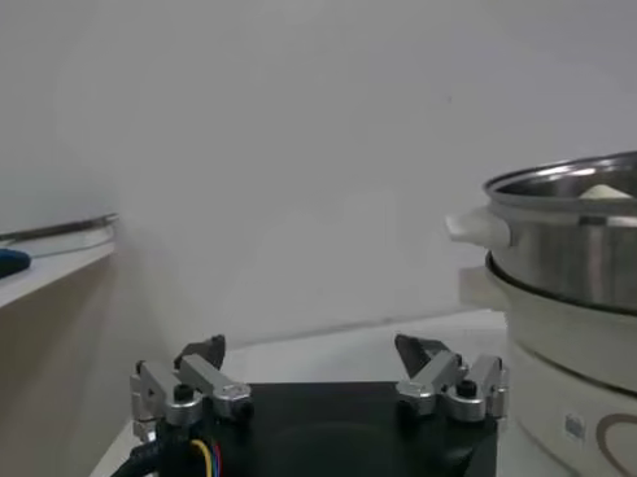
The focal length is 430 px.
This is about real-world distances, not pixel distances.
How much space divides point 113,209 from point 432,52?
21.27 inches

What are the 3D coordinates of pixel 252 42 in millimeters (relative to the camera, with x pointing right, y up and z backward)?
(-98, 288, -625)

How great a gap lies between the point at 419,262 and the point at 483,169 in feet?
0.549

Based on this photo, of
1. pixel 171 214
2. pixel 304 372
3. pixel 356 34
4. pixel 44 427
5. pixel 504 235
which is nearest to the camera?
pixel 504 235

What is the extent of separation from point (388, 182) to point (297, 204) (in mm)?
142

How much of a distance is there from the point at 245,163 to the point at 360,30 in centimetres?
25.3

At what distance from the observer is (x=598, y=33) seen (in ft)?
2.054

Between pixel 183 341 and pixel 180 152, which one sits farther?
pixel 183 341

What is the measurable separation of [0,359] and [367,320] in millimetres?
645

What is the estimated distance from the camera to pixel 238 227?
671mm

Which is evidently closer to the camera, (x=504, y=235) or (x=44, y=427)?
(x=504, y=235)

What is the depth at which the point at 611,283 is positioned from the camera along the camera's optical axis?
10.52 inches

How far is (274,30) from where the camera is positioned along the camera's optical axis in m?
0.623

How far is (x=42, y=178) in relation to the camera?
0.655 metres

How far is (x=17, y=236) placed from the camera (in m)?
0.597

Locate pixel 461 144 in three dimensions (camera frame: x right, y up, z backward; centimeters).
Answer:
(20.9, 13.9, -65.2)

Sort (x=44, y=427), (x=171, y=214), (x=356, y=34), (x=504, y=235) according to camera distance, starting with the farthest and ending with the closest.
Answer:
(x=44, y=427) > (x=171, y=214) > (x=356, y=34) > (x=504, y=235)

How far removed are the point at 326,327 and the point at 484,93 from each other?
425 mm

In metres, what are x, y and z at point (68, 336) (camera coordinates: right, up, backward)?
(-0.432, -0.169, -0.700)

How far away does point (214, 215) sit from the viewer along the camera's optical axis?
0.668 m

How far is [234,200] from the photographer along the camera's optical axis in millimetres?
664

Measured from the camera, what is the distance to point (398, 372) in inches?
21.42

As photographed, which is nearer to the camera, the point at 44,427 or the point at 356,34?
the point at 356,34
